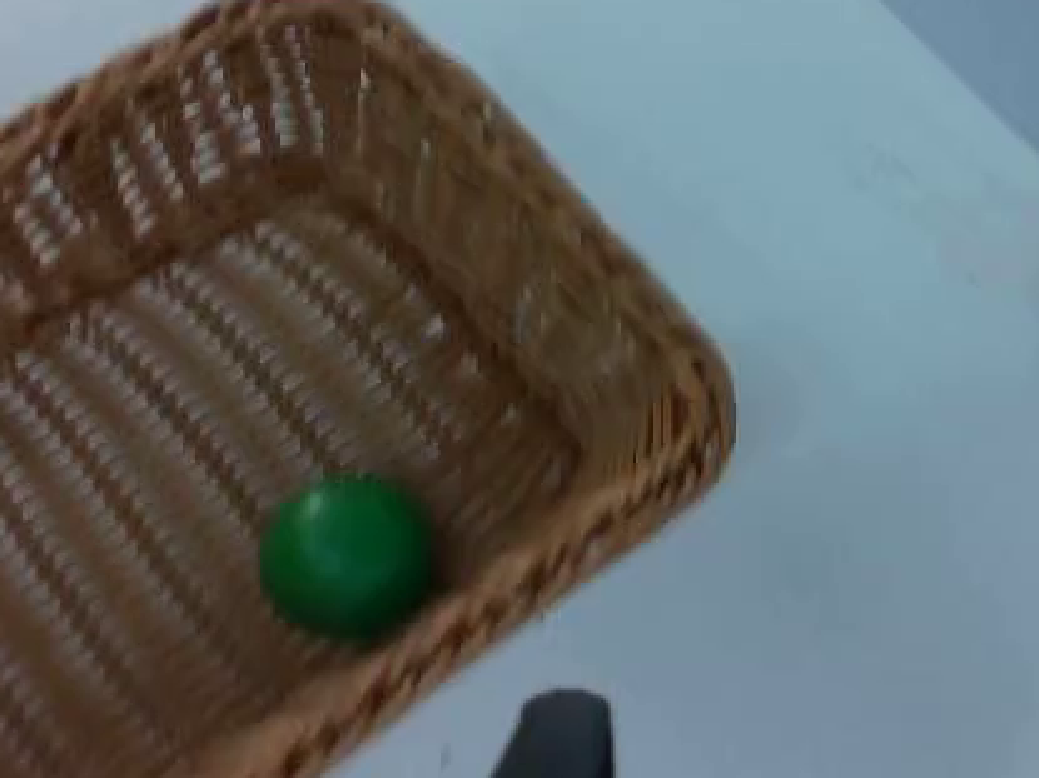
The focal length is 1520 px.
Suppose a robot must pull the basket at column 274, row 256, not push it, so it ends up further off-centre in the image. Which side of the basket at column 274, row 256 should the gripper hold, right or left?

left

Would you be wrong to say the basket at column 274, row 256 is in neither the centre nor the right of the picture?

no

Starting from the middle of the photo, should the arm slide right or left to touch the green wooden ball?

left

